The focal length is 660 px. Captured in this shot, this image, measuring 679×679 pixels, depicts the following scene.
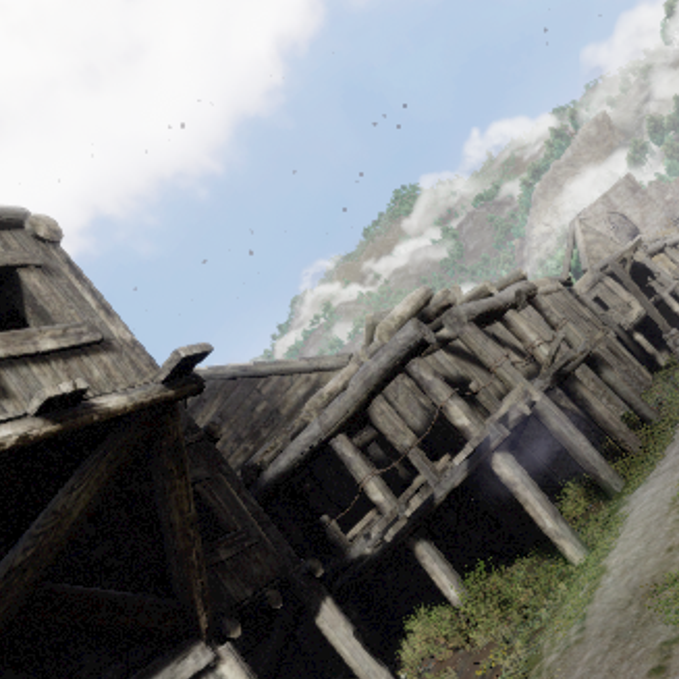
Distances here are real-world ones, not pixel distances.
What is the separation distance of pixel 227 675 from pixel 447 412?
513 centimetres

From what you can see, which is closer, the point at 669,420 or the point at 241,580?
the point at 241,580

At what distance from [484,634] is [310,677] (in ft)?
17.6

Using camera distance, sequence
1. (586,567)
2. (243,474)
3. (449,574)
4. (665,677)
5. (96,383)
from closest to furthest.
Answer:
(665,677), (96,383), (586,567), (449,574), (243,474)

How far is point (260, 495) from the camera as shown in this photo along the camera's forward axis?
46.3 ft

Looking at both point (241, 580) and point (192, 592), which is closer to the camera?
point (192, 592)

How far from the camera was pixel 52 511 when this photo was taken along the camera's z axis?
290 inches

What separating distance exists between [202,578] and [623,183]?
49.0 m

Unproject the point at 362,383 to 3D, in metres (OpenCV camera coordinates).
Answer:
(0.49, 0.83, 12.13)

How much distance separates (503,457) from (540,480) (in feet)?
15.9

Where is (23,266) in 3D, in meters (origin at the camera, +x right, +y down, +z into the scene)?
(-3.61, -0.82, 8.54)

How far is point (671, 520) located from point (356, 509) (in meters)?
8.65

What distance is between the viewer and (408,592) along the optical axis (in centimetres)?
1500

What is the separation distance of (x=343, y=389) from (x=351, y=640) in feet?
16.6

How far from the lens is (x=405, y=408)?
46.6ft

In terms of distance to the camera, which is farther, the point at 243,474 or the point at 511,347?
the point at 511,347

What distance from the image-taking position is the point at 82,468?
772cm

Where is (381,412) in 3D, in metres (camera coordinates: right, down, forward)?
(1.01, 1.65, 14.75)

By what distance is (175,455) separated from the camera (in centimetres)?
854

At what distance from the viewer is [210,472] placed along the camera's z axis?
37.0 feet

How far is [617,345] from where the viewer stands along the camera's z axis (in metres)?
25.3

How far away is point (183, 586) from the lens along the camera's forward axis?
8.74 m

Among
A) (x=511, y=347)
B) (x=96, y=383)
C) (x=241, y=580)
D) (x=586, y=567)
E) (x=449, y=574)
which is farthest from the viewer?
(x=511, y=347)
